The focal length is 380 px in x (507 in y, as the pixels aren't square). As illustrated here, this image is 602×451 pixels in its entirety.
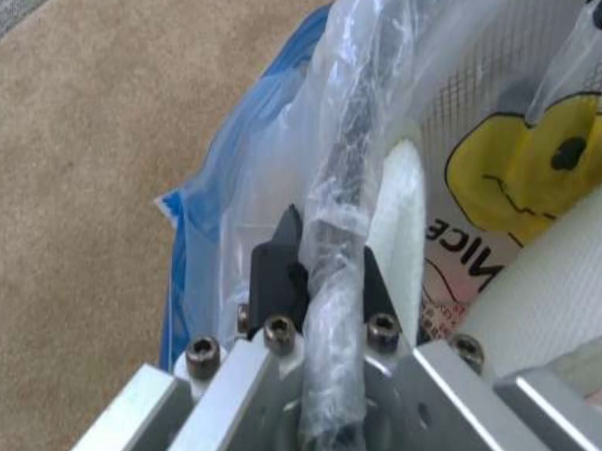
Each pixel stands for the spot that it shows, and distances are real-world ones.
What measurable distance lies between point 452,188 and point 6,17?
634 millimetres

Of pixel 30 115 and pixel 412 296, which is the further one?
pixel 30 115

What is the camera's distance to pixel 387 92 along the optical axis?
0.406 ft

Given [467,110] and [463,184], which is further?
[463,184]

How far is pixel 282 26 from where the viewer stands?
0.63 metres

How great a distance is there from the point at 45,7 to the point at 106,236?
1.048 feet

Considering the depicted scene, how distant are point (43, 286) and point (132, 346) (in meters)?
0.11

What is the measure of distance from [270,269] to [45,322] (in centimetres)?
37.2

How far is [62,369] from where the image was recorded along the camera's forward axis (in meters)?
0.36

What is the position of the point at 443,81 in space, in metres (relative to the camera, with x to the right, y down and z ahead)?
(0.058, -0.044, 0.163)

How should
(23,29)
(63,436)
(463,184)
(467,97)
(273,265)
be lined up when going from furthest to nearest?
(23,29), (63,436), (463,184), (467,97), (273,265)

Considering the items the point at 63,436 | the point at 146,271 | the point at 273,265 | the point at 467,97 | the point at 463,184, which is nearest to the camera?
the point at 273,265

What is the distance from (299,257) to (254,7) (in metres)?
0.59

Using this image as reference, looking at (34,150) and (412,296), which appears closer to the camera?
(412,296)

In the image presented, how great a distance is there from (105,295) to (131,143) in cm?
16.0

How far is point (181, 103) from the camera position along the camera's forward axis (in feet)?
1.73

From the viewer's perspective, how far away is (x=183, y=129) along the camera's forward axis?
0.51 meters

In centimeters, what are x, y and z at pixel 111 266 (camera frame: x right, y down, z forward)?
(-21.4, 3.5, 41.6)

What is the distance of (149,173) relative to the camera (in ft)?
1.55

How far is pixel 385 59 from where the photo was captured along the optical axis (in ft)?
0.41

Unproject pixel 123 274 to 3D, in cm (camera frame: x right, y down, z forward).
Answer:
(-20.0, 4.1, 41.6)

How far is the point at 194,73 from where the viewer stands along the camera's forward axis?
1.813 ft

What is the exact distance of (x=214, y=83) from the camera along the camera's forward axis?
553 mm
